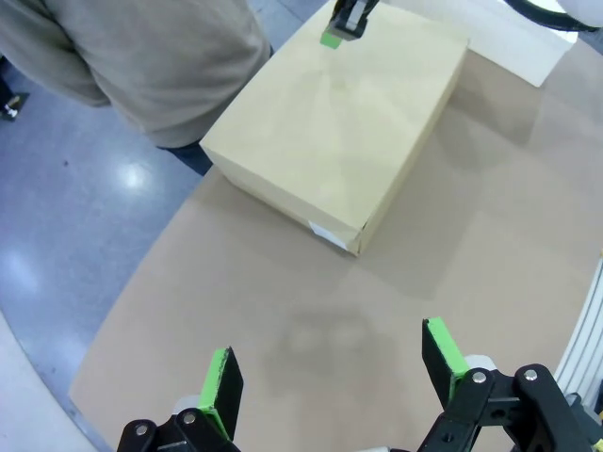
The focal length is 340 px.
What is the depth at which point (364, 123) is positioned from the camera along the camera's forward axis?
1.219 ft

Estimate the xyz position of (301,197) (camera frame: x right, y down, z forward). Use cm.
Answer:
(-0.3, -3.6, 35.4)

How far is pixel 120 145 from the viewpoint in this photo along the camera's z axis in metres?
1.686

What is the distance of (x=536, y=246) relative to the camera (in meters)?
0.422

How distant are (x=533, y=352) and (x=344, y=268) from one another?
11.83 inches

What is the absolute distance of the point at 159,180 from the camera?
158.0cm

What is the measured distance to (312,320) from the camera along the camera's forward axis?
0.437 m

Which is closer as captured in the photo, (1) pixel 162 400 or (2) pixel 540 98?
(1) pixel 162 400

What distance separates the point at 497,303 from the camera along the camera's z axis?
409 millimetres

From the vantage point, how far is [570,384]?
462 mm

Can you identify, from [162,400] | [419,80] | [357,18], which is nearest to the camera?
[357,18]

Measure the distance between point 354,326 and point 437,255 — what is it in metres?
0.147

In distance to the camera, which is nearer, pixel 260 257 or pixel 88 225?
pixel 260 257

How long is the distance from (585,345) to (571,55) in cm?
61.1

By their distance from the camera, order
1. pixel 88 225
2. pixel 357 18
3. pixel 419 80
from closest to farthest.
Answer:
pixel 357 18, pixel 419 80, pixel 88 225

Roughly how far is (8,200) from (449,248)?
264.7 centimetres

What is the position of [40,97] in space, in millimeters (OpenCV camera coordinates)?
(-2094, -1071, 1995)

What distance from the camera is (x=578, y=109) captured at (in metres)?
0.472

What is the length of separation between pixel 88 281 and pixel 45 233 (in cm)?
50.6

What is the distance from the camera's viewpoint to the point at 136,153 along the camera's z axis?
165.2 centimetres

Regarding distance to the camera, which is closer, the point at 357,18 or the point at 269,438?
the point at 357,18

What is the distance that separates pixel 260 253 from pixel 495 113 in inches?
17.47

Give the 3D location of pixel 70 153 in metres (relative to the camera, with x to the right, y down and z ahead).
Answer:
(-1.450, -0.484, 1.741)
